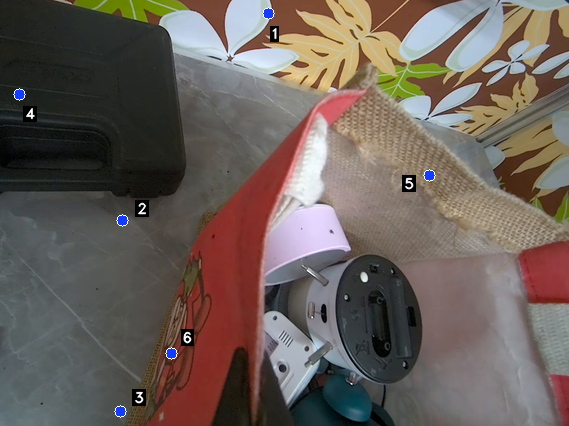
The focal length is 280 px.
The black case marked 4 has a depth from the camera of 0.205 m.
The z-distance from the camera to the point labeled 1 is 0.404 m.
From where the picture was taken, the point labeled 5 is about 0.160 m away.
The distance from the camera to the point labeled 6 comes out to 0.140 m.
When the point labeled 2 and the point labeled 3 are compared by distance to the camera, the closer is the point labeled 3.
